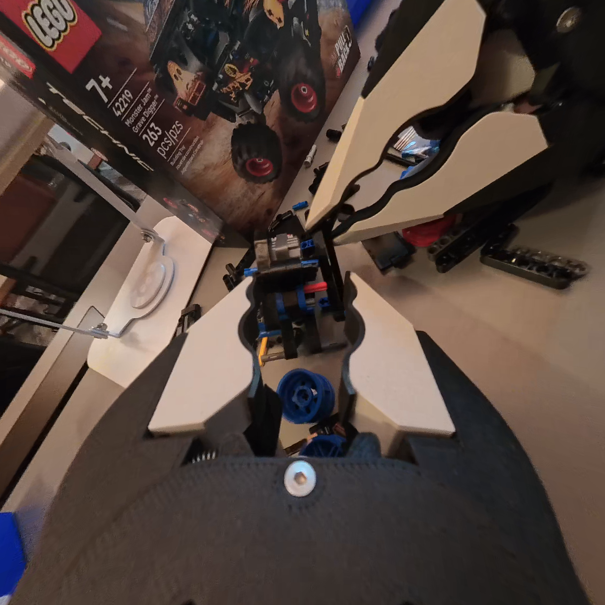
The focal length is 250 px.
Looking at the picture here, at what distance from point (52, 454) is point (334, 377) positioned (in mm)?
351

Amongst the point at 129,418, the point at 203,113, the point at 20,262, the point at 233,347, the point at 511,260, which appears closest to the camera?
the point at 129,418

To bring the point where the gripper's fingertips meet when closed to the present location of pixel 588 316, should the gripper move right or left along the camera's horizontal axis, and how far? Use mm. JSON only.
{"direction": "right", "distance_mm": 128}

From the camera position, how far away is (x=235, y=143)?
0.674 ft

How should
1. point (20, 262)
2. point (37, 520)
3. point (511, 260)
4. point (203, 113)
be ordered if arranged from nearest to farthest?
point (511, 260)
point (203, 113)
point (37, 520)
point (20, 262)

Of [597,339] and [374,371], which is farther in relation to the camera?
[597,339]

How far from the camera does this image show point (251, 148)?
8.57 inches

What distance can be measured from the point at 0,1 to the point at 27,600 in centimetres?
21.1

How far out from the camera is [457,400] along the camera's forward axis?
2.68 inches

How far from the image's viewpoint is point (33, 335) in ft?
7.90

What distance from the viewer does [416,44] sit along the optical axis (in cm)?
9.2

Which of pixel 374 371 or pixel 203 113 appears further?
pixel 203 113

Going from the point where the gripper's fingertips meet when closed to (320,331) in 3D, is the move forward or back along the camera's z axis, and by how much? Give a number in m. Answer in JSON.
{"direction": "forward", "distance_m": 0.027}

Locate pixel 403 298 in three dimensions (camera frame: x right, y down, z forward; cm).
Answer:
(6.3, -0.3, 15.9)

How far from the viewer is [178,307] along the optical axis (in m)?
0.27

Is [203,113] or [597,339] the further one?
[203,113]

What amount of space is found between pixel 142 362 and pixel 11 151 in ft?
0.65

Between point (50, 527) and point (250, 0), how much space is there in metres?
0.30

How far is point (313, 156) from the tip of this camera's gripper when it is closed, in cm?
17.5

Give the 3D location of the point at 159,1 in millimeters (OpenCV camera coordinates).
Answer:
(-84, -176, 149)

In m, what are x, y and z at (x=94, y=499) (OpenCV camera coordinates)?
(-0.041, 0.039, 0.050)

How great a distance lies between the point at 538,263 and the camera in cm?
12.5

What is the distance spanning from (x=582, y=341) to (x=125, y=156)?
0.922 feet

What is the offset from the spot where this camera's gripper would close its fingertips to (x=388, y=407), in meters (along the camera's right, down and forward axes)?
(0.022, 0.043, -0.086)

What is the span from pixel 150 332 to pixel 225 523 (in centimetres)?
28.5

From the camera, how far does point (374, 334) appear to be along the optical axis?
9.0 cm

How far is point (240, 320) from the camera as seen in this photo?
0.318 ft
